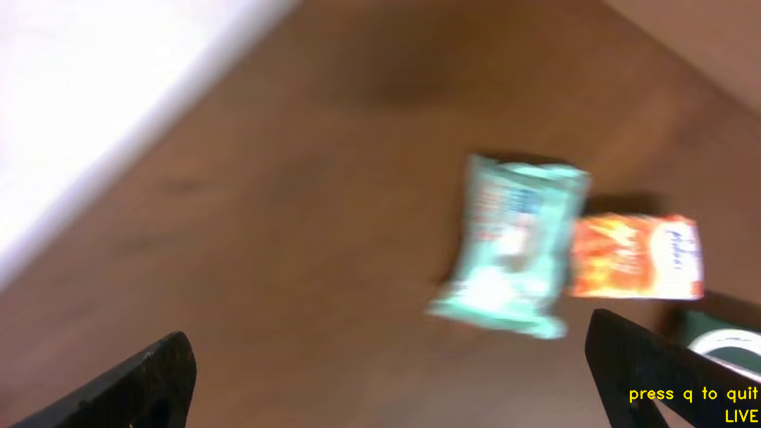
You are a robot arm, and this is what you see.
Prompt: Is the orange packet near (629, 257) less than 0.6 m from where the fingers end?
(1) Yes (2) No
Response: (1) Yes

